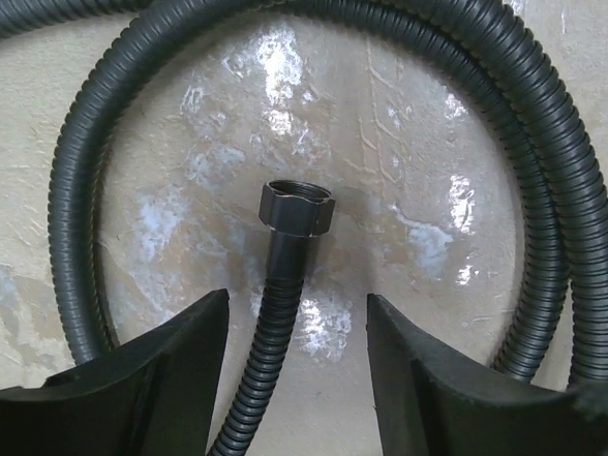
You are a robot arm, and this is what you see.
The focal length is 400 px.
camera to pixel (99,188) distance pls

14.9cm

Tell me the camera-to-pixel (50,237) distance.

14.2cm

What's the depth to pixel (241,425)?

15.5cm

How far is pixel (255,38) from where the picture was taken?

12.9cm

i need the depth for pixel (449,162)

13.6cm

